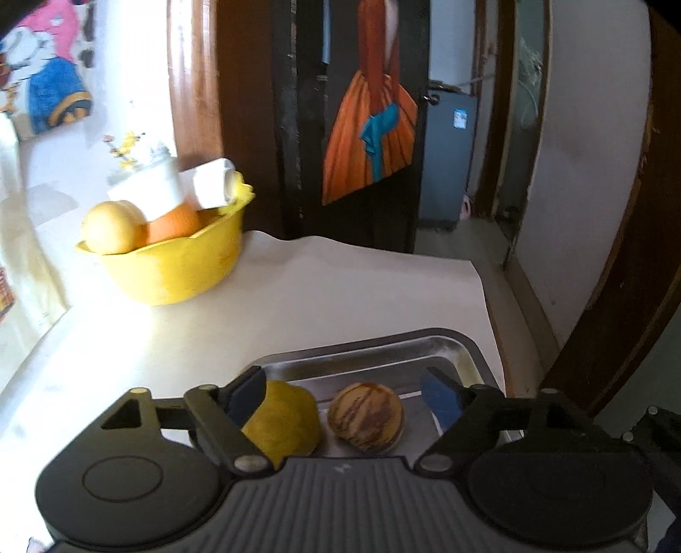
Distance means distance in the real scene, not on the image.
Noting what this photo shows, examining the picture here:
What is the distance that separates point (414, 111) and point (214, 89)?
0.904 m

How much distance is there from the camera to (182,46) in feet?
0.878

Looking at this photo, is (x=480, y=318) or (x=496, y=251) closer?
(x=480, y=318)

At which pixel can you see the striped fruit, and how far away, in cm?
(367, 418), 17.8 cm

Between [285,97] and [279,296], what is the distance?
1.371ft

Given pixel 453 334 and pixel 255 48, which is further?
pixel 255 48

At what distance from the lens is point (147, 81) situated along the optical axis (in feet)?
0.956

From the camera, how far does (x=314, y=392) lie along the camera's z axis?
239 millimetres

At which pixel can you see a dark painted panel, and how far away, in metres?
(342,42), 0.551 metres

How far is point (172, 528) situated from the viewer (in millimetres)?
36

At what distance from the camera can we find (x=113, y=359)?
0.256m

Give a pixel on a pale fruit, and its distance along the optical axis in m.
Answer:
[113, 225], 0.221 m

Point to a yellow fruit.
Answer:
(285,420)

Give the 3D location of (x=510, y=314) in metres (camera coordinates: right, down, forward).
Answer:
(0.745, 0.087, 1.267)

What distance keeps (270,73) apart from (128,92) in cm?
26.4

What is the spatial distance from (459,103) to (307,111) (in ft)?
3.981

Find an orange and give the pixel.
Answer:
(174, 225)

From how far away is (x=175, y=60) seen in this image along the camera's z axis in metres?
0.281

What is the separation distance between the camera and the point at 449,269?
1.271 feet

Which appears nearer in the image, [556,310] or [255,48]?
[255,48]

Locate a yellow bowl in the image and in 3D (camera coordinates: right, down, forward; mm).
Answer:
[170, 264], at (-163, -29, 265)

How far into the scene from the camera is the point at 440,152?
4.881 feet

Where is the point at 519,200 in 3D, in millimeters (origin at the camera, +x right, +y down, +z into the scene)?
(1235, -666, 1909)
